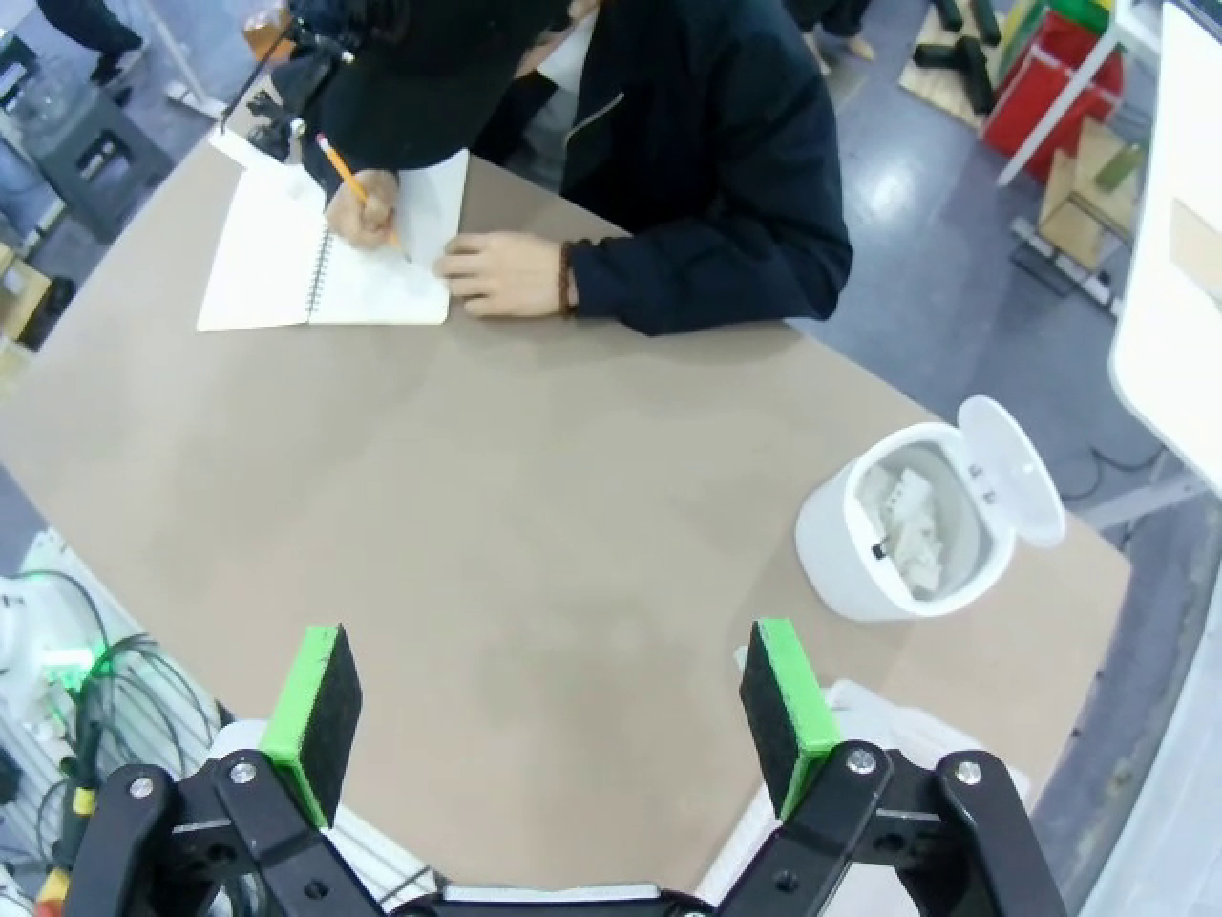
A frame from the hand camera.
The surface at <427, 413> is zero centimetres above the work surface.
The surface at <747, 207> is seven centimetres above the work surface.
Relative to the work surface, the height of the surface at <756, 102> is fifteen centimetres.
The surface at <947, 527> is eight centimetres above the work surface.
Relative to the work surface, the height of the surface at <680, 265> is six centimetres.
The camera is fifty-nine centimetres above the work surface.
